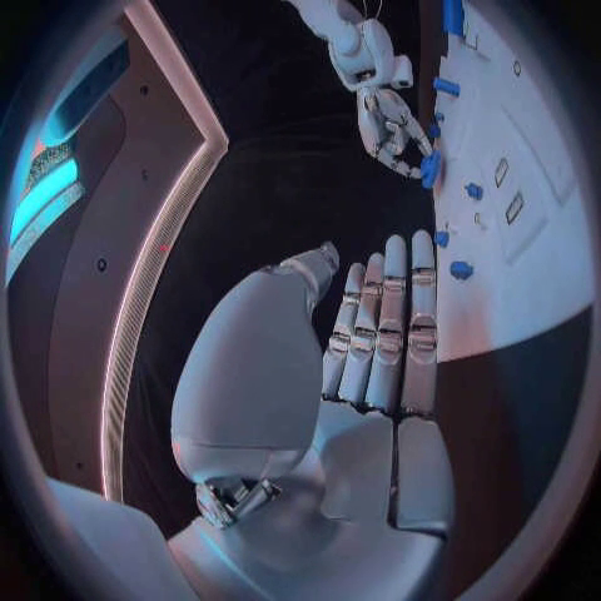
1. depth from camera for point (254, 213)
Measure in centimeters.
It's 77.2 cm away.
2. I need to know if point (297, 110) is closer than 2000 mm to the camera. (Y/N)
Y
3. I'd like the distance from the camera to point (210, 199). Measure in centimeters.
Roughly 94.0 cm.
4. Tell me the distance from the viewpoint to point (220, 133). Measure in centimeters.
Roughly 104.3 cm from the viewpoint.
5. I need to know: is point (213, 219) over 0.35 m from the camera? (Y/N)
Y
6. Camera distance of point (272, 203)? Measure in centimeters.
It's 75.4 cm away.
